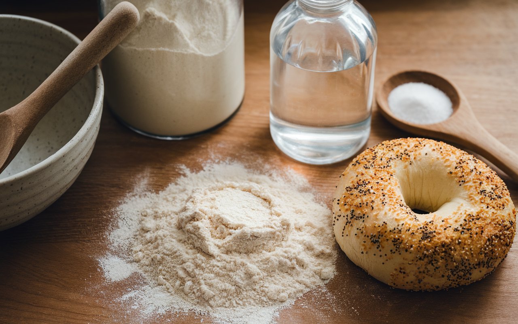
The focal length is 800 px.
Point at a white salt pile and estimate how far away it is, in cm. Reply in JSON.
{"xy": [419, 103], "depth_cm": 55.8}
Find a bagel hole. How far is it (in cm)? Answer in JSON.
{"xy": [426, 184], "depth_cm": 48.8}
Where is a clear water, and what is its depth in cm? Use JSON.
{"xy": [320, 107], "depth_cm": 51.8}
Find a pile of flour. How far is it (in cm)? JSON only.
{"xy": [223, 244], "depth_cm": 46.8}
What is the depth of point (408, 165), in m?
0.490
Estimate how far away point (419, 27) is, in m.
0.638
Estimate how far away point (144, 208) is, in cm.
50.3
